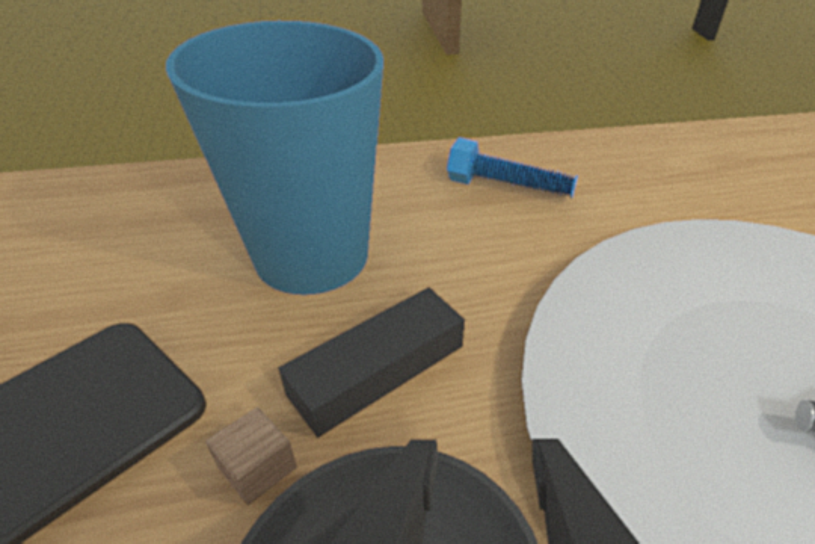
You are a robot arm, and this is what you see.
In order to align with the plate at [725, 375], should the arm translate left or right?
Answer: Right, I think.
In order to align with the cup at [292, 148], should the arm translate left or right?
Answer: Left, I think.
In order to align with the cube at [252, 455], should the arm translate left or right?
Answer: Left, I think.
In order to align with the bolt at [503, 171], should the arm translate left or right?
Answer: Right, I think.
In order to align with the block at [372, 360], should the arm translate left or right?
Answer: Left, I think.
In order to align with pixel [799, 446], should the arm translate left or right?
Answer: Right, I think.
